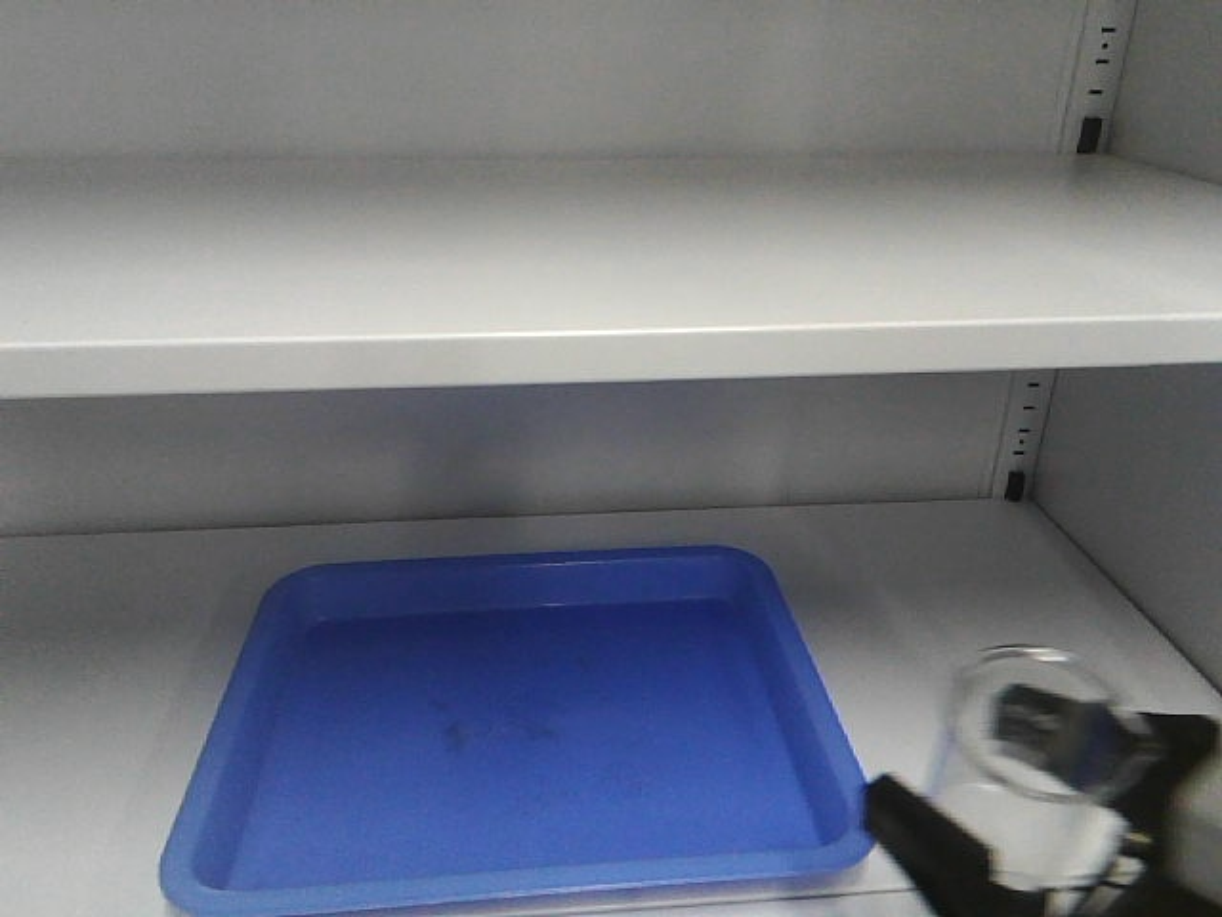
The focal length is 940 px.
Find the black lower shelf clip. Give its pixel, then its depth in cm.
(1016, 478), 77.9 cm
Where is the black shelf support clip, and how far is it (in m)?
(1093, 128), 0.658 m
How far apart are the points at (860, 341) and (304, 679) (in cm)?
40.6
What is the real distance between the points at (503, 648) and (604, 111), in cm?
36.6
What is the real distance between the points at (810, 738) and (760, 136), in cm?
40.5
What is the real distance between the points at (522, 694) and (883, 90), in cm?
47.4
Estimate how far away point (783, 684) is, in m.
0.549
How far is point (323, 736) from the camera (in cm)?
53.2
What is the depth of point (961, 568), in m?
0.698
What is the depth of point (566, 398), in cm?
73.0
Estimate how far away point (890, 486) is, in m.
0.783
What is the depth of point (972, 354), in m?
0.339
